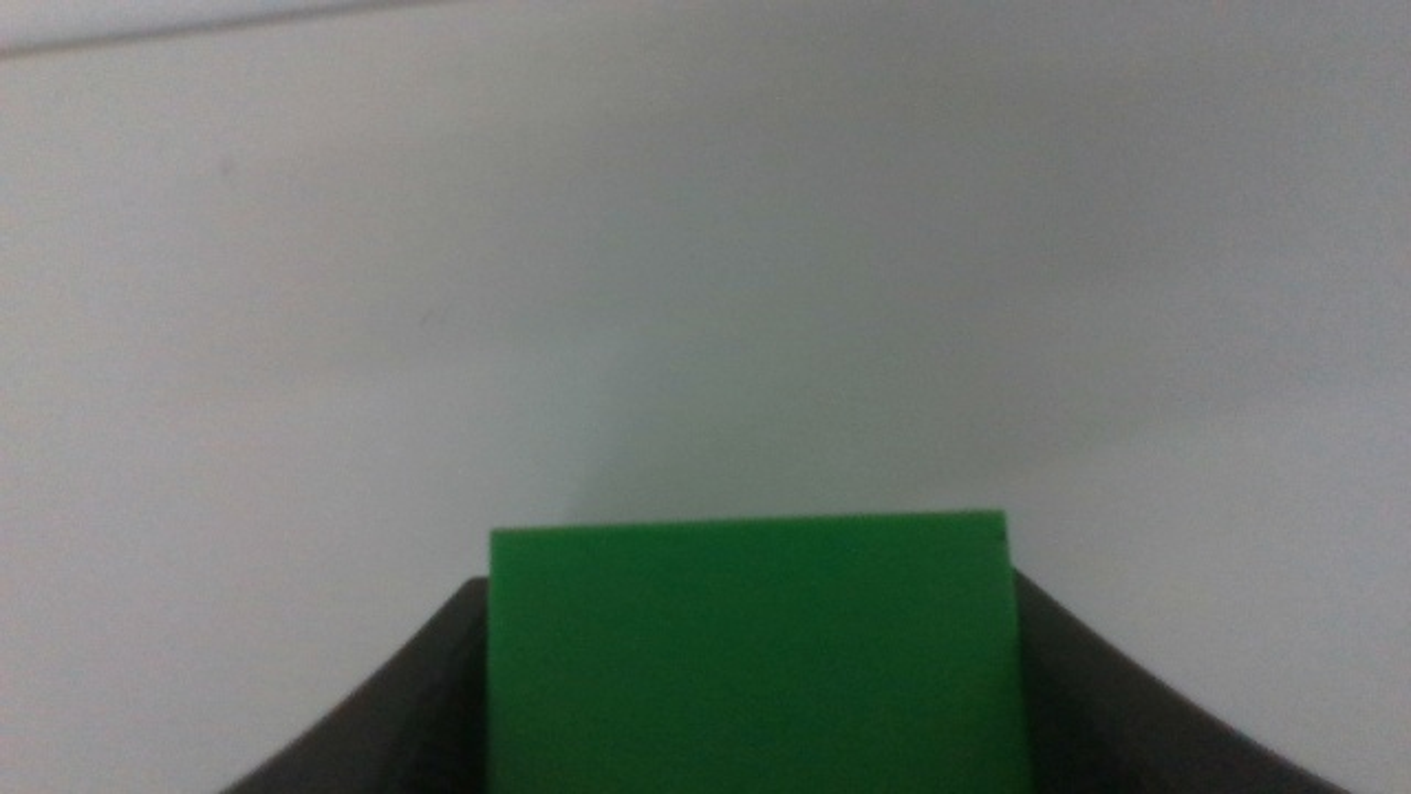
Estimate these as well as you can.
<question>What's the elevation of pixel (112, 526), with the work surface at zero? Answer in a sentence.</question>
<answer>Relative to the work surface, the height of pixel (112, 526) is 0.0 centimeters.</answer>
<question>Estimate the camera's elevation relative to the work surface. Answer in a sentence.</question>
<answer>The camera is 16.1 centimeters above the work surface.</answer>
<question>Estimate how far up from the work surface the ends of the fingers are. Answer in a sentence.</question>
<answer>The fingertips are 4.0 centimeters off the work surface.</answer>
